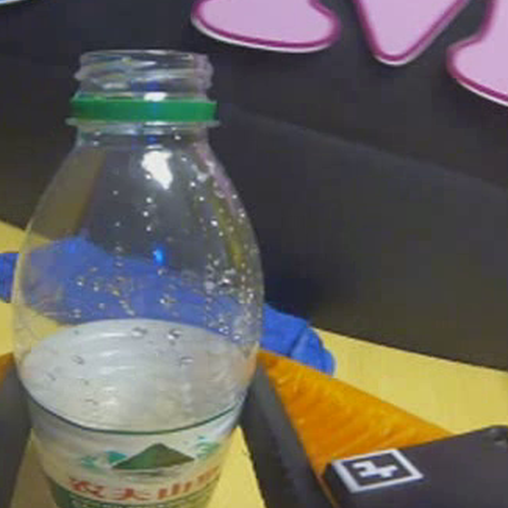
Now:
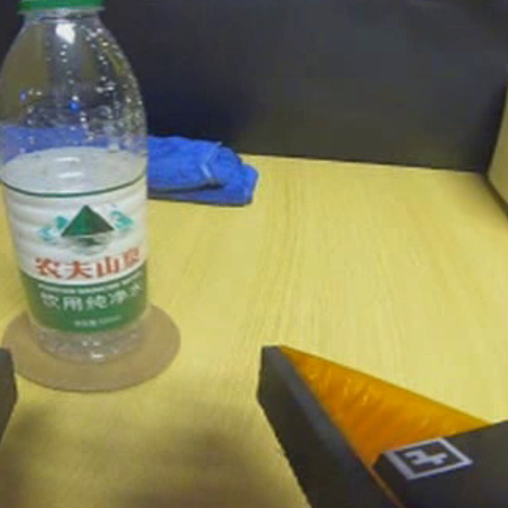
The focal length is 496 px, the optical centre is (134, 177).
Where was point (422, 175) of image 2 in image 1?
[488, 377]
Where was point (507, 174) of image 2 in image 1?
out of view
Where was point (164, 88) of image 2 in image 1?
[266, 235]
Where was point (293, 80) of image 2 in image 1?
[407, 260]
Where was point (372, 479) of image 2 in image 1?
on the gripper
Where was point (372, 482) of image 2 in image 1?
on the gripper
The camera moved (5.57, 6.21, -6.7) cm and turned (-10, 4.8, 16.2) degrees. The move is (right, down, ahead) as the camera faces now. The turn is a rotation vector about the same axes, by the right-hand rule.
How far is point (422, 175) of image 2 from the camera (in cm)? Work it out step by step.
In image 1: (488, 377)
Lens distortion: too large to triangulate
Depth ≈ 49.2 cm
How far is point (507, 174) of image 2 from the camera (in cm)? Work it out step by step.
In image 1: out of view, so can't triangulate
Depth ≈ 40.1 cm
